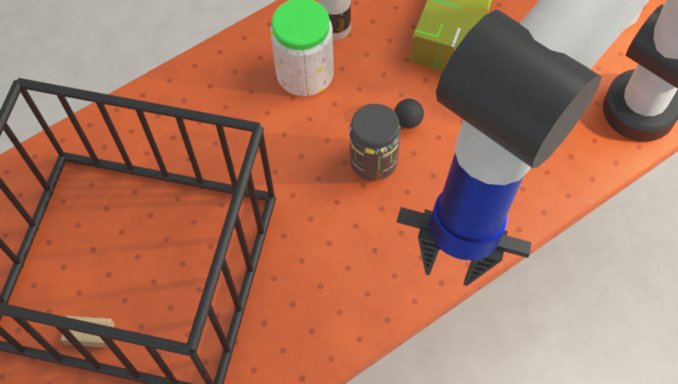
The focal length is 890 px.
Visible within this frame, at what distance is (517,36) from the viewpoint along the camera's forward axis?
1.866 ft

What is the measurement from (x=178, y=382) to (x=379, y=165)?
354 mm

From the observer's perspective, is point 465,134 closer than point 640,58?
Yes

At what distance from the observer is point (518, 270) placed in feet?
6.406

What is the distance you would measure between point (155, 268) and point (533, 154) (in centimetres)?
65.1

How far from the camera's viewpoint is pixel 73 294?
1088 mm

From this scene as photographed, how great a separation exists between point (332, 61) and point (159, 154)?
262mm

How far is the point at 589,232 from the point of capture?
1.991 meters

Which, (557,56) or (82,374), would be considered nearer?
(557,56)

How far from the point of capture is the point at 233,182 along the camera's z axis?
1110mm

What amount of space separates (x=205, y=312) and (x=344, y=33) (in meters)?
0.518

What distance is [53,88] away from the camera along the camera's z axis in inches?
39.42

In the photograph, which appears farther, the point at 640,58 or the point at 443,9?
the point at 443,9

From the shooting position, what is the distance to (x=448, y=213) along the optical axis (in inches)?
27.04

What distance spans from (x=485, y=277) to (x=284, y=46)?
380 mm

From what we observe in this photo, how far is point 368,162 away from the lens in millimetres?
1103

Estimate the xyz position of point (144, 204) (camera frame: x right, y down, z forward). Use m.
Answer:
(-0.249, 0.016, 1.141)

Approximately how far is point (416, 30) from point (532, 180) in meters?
0.250

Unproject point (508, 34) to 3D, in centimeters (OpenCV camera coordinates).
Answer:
(10.8, -10.1, 56.9)

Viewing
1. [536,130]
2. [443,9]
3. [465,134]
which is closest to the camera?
[536,130]

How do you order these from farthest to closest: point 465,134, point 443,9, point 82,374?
point 443,9, point 82,374, point 465,134

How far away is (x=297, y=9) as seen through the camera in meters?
1.128

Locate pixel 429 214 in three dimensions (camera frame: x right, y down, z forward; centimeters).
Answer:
(7.6, 1.8, 74.7)
